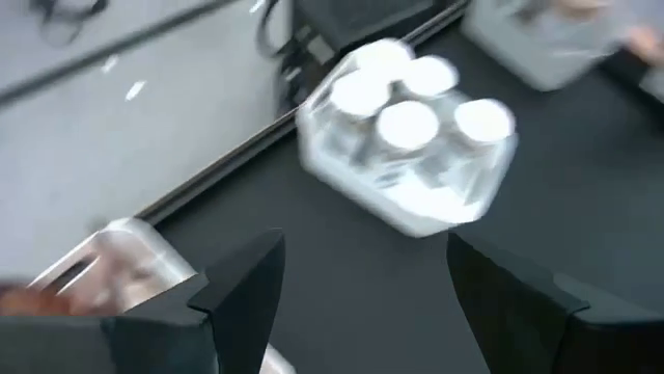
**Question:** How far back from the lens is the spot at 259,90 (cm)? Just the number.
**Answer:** 136.5

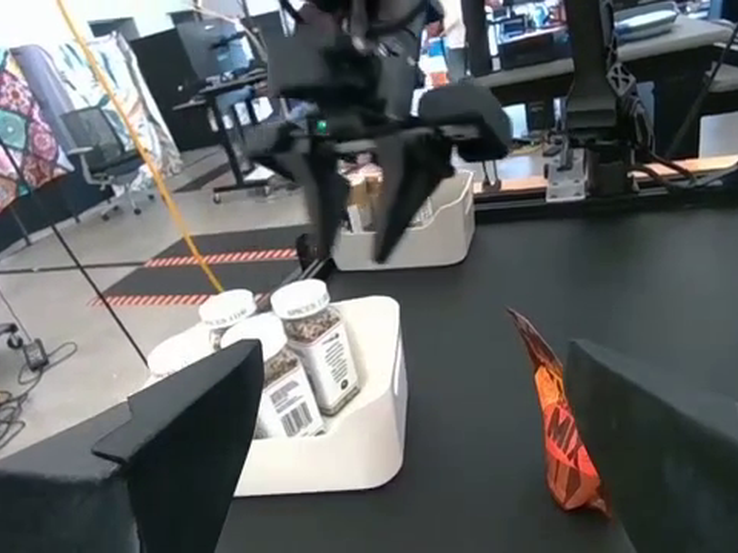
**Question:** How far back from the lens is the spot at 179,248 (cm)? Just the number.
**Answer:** 358.0

